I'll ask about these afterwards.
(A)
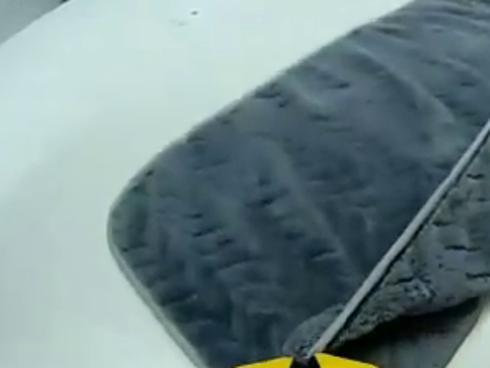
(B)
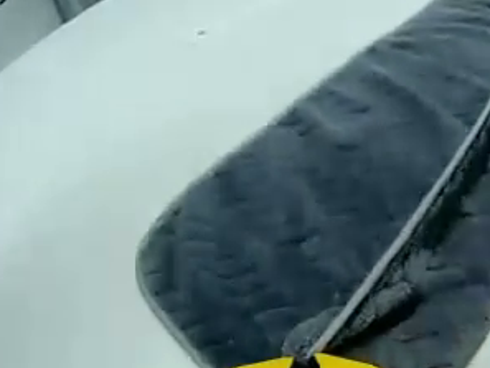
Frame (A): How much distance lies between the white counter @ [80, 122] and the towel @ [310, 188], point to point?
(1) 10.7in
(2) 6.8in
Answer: 1
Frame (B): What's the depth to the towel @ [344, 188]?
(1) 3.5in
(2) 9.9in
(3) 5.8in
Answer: 2
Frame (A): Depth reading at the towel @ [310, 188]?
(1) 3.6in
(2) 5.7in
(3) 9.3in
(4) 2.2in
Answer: 3
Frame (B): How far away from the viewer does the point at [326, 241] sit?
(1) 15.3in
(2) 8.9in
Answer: 2
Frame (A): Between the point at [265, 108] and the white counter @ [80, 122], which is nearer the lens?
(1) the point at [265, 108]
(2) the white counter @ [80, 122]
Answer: 1
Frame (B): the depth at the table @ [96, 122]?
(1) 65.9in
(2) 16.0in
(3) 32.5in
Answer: 2
